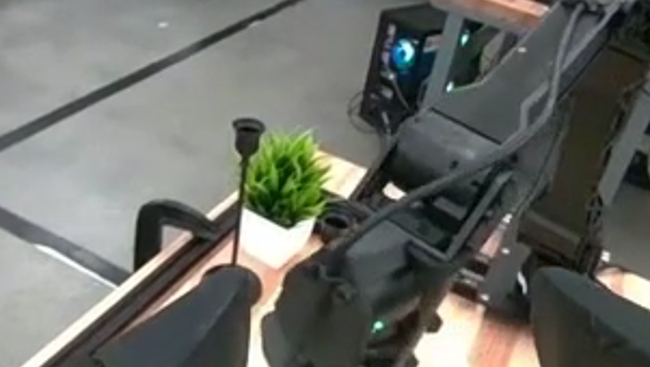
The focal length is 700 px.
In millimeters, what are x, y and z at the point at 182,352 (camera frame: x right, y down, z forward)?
(-15, 18, 76)

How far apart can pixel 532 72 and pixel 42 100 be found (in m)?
2.603

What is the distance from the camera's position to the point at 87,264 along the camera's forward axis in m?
2.021

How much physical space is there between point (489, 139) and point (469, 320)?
436 millimetres

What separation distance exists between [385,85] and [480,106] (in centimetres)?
247.2

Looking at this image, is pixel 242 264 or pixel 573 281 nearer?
pixel 573 281

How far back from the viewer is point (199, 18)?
376.0cm

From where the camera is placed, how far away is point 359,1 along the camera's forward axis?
4.491 m

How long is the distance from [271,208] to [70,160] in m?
1.851

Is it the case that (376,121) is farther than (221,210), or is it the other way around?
(376,121)

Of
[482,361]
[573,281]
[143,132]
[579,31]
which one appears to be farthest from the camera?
[143,132]

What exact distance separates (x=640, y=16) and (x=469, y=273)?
429 mm

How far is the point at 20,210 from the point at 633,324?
2.298 metres

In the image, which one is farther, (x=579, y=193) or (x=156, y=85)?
(x=156, y=85)

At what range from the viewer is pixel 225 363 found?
89 mm

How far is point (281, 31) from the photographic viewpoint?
382.4cm

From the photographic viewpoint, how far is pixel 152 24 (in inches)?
139.70

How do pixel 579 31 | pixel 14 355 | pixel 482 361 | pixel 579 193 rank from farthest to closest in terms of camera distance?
pixel 14 355, pixel 482 361, pixel 579 193, pixel 579 31

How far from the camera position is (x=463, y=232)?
15.96 inches

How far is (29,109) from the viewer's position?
2.670m

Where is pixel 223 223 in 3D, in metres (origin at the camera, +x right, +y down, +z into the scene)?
(-0.121, 0.048, 0.842)

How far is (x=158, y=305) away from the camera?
74.6cm

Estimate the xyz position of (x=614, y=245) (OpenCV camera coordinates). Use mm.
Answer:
(1036, 220, 2488)
